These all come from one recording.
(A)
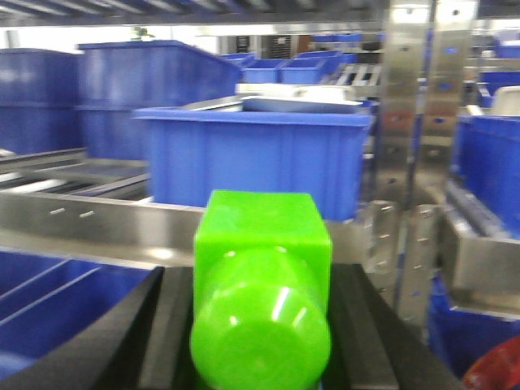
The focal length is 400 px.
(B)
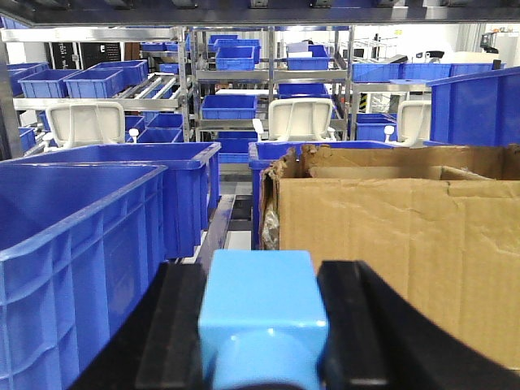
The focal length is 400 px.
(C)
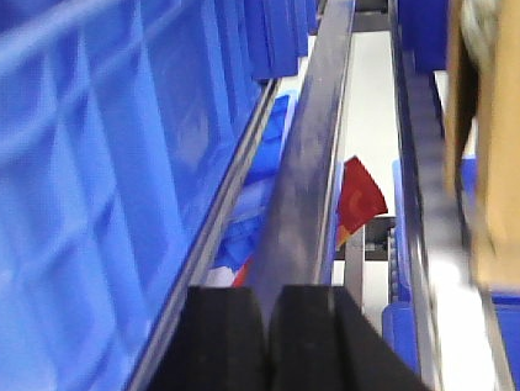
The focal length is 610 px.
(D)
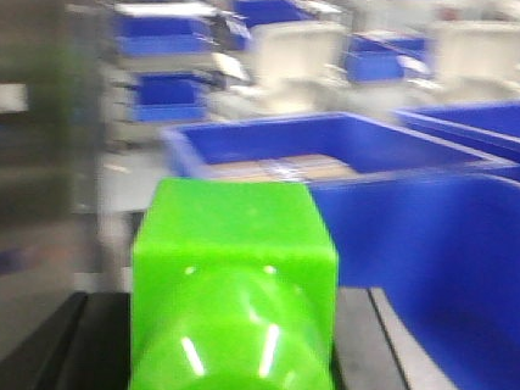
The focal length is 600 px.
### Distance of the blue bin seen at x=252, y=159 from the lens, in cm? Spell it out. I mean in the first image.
sixty-one centimetres

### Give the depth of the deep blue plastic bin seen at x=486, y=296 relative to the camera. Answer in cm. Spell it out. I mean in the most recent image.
sixty-seven centimetres

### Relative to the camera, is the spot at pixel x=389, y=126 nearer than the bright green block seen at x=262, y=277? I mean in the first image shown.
no

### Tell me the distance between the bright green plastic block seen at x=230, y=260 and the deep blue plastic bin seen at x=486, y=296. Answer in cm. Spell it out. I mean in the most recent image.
sixty-three centimetres

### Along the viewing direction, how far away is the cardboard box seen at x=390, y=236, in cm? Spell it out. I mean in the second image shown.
thirty-three centimetres

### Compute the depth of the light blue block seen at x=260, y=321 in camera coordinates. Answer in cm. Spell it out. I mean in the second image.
nine centimetres

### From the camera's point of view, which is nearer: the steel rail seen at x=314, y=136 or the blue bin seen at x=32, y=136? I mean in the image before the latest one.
the blue bin

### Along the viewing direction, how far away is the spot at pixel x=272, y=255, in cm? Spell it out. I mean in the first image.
ten centimetres

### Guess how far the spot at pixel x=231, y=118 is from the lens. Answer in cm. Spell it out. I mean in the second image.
three hundred four centimetres

